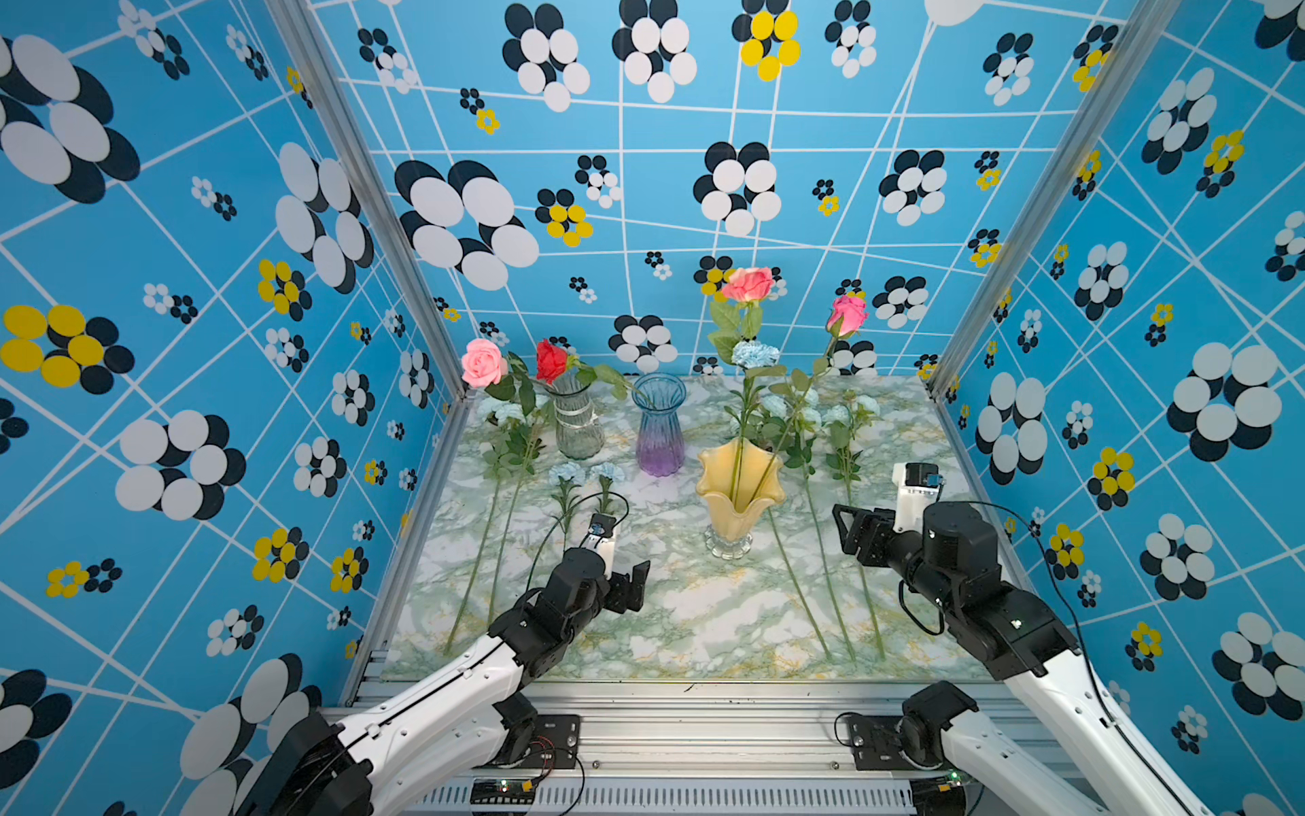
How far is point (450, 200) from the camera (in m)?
0.91
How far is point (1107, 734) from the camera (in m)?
0.44
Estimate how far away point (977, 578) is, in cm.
52.5
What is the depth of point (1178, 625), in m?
0.69
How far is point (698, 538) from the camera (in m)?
0.98
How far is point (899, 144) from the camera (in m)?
0.85
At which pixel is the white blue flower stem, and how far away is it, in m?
(809, 613), 0.876 m
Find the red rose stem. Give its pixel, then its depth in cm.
(552, 360), 84.7 cm
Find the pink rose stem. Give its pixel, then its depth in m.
(483, 365), 0.680 m
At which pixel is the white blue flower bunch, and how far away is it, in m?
(813, 509), 1.003 m
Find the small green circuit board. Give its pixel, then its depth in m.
(482, 791), 0.732 m
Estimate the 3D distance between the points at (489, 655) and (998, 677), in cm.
53.8
